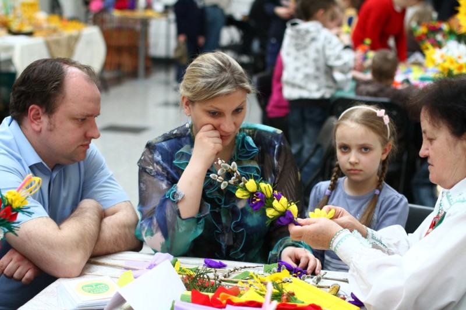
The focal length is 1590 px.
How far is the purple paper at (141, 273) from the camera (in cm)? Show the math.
Opposite edges: (131, 273), (149, 270)
Physical size ≈ 3.8 cm
Size in the image = √((149 − 131)² + (273 − 270)²) = 18 px
Depth = focal length × physical size ÷ size in the image = 1590 × 3.8 ÷ 18 = 335.7 cm
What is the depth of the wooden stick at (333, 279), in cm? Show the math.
Opposite edges: (321, 278), (348, 280)
Physical size ≈ 5.9 cm
Size in the image = √((348 − 321)² + (280 − 278)²) = 27 px
Depth = focal length × physical size ÷ size in the image = 1590 × 5.9 ÷ 27 = 347.4 cm
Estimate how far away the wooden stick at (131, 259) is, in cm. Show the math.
Opposite edges: (110, 259), (150, 259)
Physical size ≈ 9.1 cm
Size in the image = 150 − 110 = 40 px
Depth = focal length × physical size ÷ size in the image = 1590 × 9.1 ÷ 40 = 361.7 cm
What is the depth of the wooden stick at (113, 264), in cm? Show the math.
Opposite edges: (88, 260), (138, 269)
Physical size ≈ 11.6 cm
Size in the image = √((138 − 88)² + (269 − 260)²) = 51 px
Depth = focal length × physical size ÷ size in the image = 1590 × 11.6 ÷ 51 = 361.6 cm
